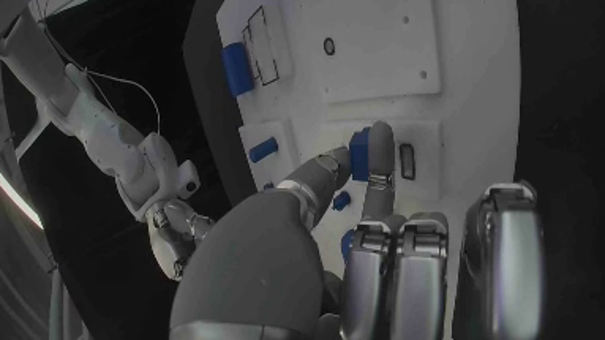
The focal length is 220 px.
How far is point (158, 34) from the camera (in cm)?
92.2
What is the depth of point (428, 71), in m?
0.120
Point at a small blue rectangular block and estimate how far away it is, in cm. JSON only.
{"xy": [239, 75], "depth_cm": 26.3}
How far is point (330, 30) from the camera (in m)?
0.157
